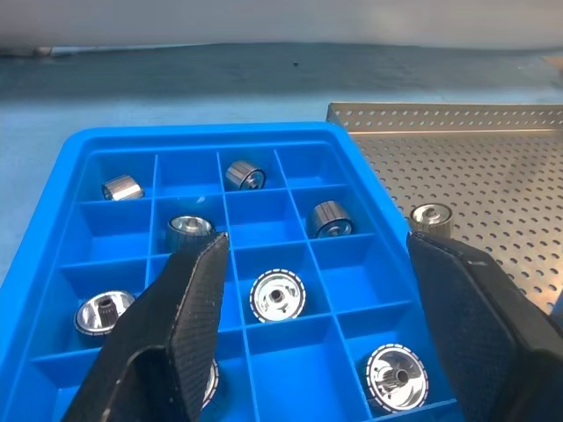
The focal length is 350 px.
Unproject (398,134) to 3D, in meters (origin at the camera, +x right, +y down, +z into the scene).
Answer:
(0.147, -0.099, 0.435)

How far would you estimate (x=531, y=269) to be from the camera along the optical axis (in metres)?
0.293

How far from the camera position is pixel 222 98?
454 millimetres

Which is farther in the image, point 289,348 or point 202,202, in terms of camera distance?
point 202,202

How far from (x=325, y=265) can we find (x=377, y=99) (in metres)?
0.328

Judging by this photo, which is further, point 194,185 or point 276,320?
point 194,185

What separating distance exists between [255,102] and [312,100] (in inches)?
3.13

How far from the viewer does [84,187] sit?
0.804ft

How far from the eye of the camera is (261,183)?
303 millimetres

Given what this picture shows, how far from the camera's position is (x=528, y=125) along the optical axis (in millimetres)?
472

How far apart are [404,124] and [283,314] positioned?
317mm

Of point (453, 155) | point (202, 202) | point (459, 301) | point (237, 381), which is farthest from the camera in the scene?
point (453, 155)

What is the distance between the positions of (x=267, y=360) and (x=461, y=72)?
1.997 ft

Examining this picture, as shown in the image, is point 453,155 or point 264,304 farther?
point 453,155

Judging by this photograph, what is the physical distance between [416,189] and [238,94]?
0.264m

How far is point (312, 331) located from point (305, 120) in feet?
0.970

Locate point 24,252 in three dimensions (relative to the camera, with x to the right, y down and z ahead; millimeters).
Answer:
(-136, 22, 180)

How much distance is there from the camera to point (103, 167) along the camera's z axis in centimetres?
27.3

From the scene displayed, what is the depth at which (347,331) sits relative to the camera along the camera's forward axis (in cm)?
21.3

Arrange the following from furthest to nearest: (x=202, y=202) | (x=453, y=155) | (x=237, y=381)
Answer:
(x=453, y=155)
(x=202, y=202)
(x=237, y=381)

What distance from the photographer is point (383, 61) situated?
60.1 cm

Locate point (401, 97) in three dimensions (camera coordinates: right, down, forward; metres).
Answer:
(0.176, -0.170, 0.506)

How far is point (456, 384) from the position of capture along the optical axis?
2.93 inches
